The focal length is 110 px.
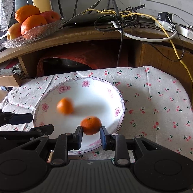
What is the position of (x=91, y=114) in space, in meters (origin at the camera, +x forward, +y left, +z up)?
(0.226, 0.009, -0.037)

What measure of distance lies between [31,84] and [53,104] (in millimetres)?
175

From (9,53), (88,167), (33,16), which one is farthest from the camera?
(9,53)

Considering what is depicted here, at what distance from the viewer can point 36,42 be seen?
0.261 m

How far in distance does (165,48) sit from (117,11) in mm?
236

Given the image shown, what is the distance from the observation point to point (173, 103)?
0.706ft

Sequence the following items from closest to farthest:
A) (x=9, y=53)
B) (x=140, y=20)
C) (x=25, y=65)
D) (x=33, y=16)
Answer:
(x=33, y=16) → (x=9, y=53) → (x=25, y=65) → (x=140, y=20)

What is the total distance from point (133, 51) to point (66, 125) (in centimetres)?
37.8

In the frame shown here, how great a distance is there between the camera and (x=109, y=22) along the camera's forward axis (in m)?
0.303

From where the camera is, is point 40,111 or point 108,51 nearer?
point 40,111

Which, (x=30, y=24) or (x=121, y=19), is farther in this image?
(x=121, y=19)

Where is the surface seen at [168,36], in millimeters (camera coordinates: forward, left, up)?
(210, -187, 158)

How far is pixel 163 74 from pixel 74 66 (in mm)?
307

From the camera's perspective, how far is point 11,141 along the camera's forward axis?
80mm

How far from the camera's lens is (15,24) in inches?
9.28

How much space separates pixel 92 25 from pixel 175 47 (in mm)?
260

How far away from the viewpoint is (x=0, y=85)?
1.255ft

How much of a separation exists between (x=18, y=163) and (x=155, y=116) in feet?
0.765

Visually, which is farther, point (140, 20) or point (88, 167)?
point (140, 20)

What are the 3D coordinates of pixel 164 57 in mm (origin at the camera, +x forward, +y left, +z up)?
(250, -189, 110)

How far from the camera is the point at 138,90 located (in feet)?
0.849

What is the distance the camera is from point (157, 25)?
0.357 m

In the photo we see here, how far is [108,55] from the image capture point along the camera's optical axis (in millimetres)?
389
